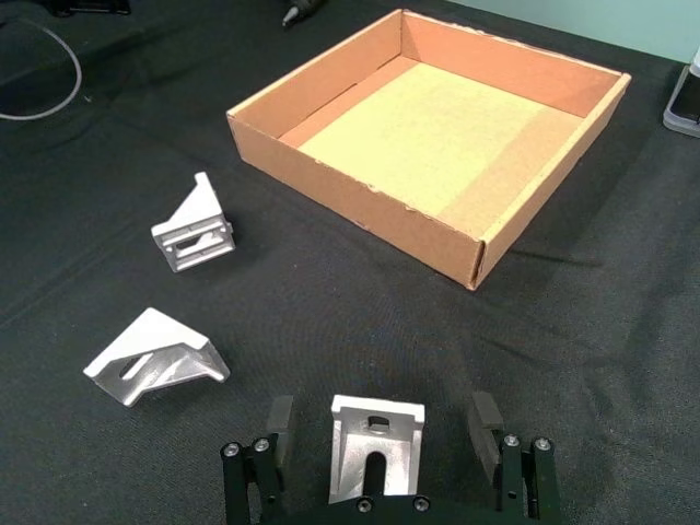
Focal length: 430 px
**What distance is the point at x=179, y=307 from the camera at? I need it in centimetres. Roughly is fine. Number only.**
25

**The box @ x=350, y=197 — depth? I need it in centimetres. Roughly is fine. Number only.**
26

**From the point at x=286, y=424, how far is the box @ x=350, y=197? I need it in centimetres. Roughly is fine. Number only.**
15

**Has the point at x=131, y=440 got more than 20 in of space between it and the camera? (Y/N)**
N.

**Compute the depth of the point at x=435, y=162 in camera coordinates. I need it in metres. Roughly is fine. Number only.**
0.31

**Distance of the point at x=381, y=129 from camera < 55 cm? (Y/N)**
Y.

